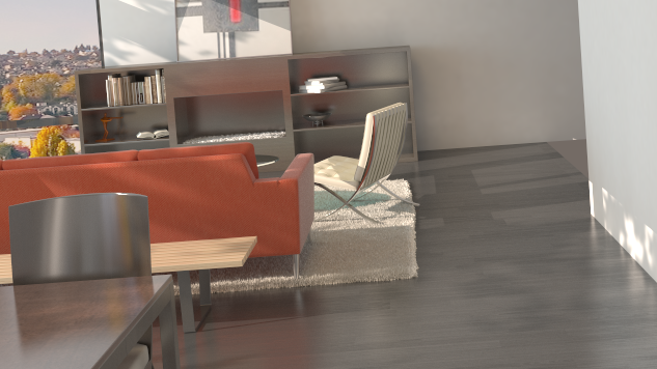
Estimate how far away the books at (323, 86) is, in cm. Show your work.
Opposite edges: (299, 87), (347, 86)
Real span ≈ 49.7 cm
Span in the image = √((347 - 299)² + (87 - 86)²) = 48 px
Focal length ≈ 920 px
Distance = focal length · real span / span in the image = 920 · 49.7 / 48 = 952.6 cm
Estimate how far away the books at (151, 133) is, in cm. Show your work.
Opposite edges: (136, 135), (169, 133)
Real span ≈ 34.2 cm
Span in the image = √((169 - 136)² + (135 - 133)²) = 33 px
Distance = focal length · real span / span in the image = 920 · 34.2 / 33 = 953.5 cm
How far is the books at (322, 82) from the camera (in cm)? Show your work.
Opposite edges: (305, 82), (339, 81)
Real span ≈ 35.8 cm
Span in the image = √((339 - 305)² + (82 - 81)²) = 34 px
Distance = focal length · real span / span in the image = 920 · 35.8 / 34 = 968.7 cm
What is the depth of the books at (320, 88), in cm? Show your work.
Opposite edges: (299, 88), (347, 87)
Real span ≈ 49.3 cm
Span in the image = √((347 - 299)² + (88 - 87)²) = 48 px
Distance = focal length · real span / span in the image = 920 · 49.3 / 48 = 944.9 cm
